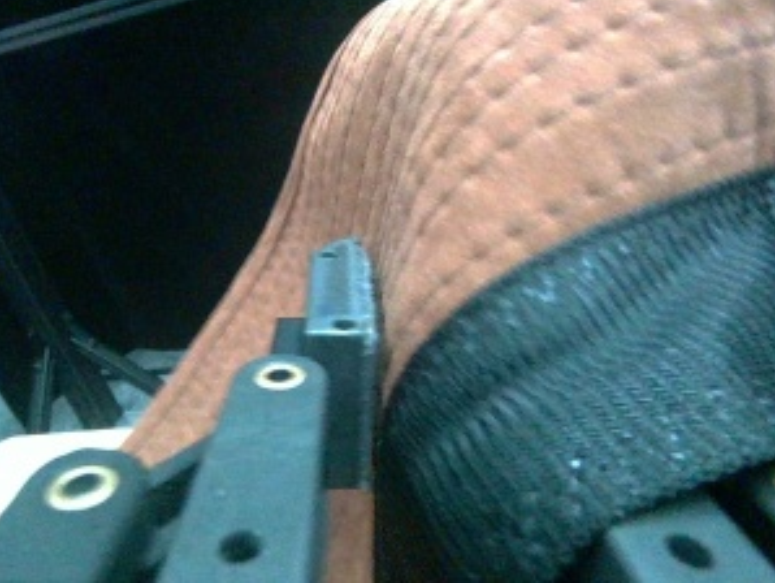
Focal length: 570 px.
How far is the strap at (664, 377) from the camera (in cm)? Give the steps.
True size ≈ 3.1 cm
Endpoints: (597, 227), (710, 479)
Size in the image = √((710 − 597)² + (479 − 227)²) = 276 px
Depth = focal length × true size / size in the image = 570 × 3.1 / 276 = 6.4 cm
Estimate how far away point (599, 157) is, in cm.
7.6
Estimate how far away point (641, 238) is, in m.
0.070
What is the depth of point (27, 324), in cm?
139.7
